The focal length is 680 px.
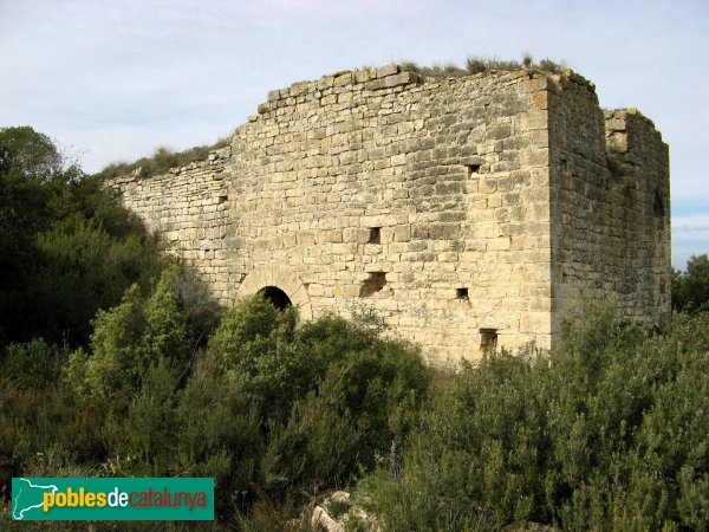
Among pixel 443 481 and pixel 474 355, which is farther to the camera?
pixel 474 355

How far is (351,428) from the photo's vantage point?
6781 millimetres

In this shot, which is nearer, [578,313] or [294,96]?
[578,313]

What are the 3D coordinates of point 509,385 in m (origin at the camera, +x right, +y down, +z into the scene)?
(1.41, 1.09, 6.21)

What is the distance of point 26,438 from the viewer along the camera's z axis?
6301 mm

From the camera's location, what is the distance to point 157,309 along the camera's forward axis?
8195mm

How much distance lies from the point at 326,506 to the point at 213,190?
678 centimetres

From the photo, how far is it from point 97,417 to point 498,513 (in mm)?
4088

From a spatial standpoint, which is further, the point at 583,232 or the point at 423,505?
the point at 583,232

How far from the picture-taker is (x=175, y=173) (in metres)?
12.3

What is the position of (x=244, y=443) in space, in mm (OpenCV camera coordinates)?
(-1042, 1677, 6434)

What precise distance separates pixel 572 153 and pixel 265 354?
4281mm

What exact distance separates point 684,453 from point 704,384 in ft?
2.64

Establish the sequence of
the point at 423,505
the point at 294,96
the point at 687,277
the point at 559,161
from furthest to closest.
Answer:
the point at 687,277
the point at 294,96
the point at 559,161
the point at 423,505

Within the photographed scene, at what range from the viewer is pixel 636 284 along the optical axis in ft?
30.9

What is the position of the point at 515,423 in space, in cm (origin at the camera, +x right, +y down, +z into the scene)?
(132, 129, 560)

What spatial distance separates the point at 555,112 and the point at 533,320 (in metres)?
2.38

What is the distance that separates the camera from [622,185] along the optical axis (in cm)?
915

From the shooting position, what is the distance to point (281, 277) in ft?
33.0

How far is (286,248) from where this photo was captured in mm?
10055

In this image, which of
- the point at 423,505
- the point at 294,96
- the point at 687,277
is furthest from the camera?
the point at 687,277

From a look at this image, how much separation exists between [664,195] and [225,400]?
7.49m

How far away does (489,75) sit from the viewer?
813cm
